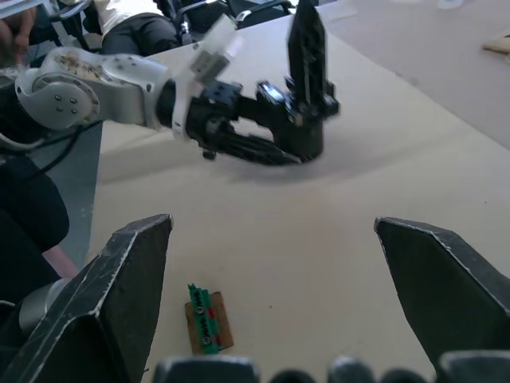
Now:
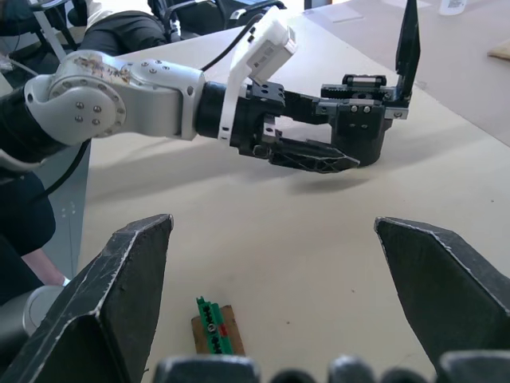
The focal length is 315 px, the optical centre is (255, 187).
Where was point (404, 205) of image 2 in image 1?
[384, 198]
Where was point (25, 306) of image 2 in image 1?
[47, 296]
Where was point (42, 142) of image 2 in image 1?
moved
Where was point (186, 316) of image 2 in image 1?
[180, 302]
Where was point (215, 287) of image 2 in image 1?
[207, 276]
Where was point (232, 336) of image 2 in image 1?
[219, 318]
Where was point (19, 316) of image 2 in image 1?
[41, 305]
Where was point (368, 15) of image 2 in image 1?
[366, 12]
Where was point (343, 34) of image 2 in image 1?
[339, 33]
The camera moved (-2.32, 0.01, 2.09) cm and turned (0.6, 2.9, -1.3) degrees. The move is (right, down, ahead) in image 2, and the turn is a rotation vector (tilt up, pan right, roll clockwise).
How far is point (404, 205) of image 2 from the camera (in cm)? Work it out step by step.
Same point in image 1: (384, 198)
Lens distortion: small
Corrected for the turn = (384, 198) rotated by (-0.6, -2.9, 1.3) degrees = (365, 204)
Parallax in x = 365 - 404 = -39 px
Pixels from centre = 365 - 255 = 110 px
Depth = (focal length * move right - pixels from centre * move ahead) / parallax = (315 * (-2.32) - 110 * 2.09) / (-39) = (-730.8 - 229.9) / (-39) = -960.7 / (-39) = 24.6 cm
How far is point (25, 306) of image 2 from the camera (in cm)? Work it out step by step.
Same point in image 1: (47, 296)
Lens distortion: small
Corrected for the turn = (47, 296) rotated by (-0.6, -2.9, 1.3) degrees = (20, 299)
Parallax in y = 299 - 306 = -7 px, too small to triangulate
Depth ≈ 36.3 cm
